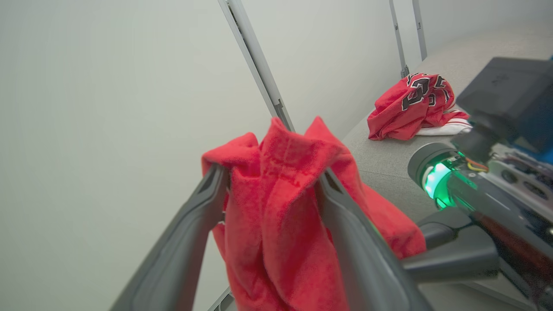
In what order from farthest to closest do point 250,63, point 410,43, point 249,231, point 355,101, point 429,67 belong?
1. point 410,43
2. point 355,101
3. point 429,67
4. point 250,63
5. point 249,231

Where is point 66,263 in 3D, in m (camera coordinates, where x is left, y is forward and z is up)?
(0.478, 0.454, -0.265)

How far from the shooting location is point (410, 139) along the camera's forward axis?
1.622 feet

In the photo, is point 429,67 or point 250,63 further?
point 429,67

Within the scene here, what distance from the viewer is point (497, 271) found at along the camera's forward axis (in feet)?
0.322

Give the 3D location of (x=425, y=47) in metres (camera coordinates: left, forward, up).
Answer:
(-0.991, 1.370, 0.664)

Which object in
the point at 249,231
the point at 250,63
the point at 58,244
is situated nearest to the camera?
the point at 249,231

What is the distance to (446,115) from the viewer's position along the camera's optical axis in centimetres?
45.3

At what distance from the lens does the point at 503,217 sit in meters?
0.098

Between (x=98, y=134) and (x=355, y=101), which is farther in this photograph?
(x=355, y=101)

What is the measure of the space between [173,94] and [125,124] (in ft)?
0.461

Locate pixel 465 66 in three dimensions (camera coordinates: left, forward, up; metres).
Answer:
(-0.630, 0.680, 0.270)

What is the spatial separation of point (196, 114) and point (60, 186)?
0.349 metres

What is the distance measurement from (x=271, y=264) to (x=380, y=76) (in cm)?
142.8

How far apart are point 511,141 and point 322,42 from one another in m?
0.975

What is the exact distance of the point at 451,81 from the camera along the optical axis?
62.6 centimetres

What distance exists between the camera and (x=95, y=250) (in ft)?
1.600

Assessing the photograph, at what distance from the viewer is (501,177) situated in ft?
0.320

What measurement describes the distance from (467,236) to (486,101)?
7.2cm

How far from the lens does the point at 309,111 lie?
91.8 cm

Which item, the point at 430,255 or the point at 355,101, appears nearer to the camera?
the point at 430,255

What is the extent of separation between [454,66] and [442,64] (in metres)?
0.076

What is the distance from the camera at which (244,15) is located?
0.689 metres
